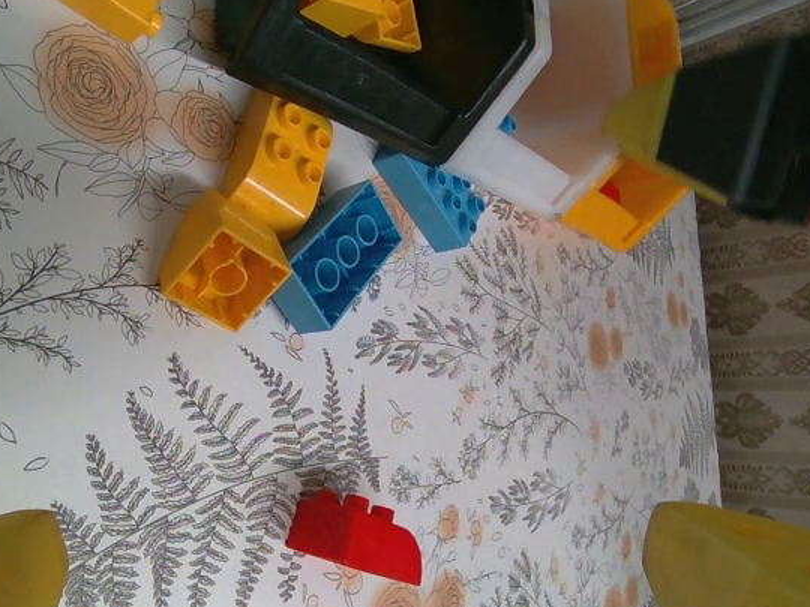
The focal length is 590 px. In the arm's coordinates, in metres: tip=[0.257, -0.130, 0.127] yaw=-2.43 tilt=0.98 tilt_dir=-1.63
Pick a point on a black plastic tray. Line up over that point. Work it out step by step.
Black plastic tray: pixel (353, 71)
Going straight down, the gripper lands at: (74, 487)
Error right in the image ≈ 0.077 m
Error up in the image ≈ 0.150 m
Image right, in the arm's axes = (cos(yaw), sin(yaw)) = (cos(-2.43), sin(-2.43)) = (-0.757, -0.653)
Image up, in the arm's axes = (-sin(yaw), cos(yaw)) = (0.653, -0.757)
Move = error right × image right + error up × image up = 0.077 × (-0.757, -0.653) + 0.150 × (0.653, -0.757) = (0.040, -0.164) m
New position = tip + move = (0.257, -0.130) + (0.040, -0.164) = (0.297, -0.294) m
Length of the move = √(0.040² + (-0.164)²) = 0.169 m
Lined up to begin with (within 0.02 m)? 0.169 ≥ 0.02, so no
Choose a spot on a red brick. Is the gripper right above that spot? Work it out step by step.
Red brick: pixel (356, 535)
Going straight down, the gripper lands at: (74, 487)
Error right in the image ≈ 0.090 m
Error up in the image ≈ -0.022 m
Image right, in the arm's axes = (cos(yaw), sin(yaw)) = (cos(-2.43), sin(-2.43)) = (-0.757, -0.653)
Image up, in the arm's axes = (-sin(yaw), cos(yaw)) = (0.653, -0.757)
Move = error right × image right + error up × image up = 0.090 × (-0.757, -0.653) + (-0.022) × (0.653, -0.757) = (-0.082, -0.042) m
New position = tip + move = (0.257, -0.130) + (-0.082, -0.042) = (0.175, -0.172) m
Length of the move = √((-0.082)² + (-0.042)²) = 0.092 m
Lined up (within 0.02 m)? 0.092 ≥ 0.02, so no
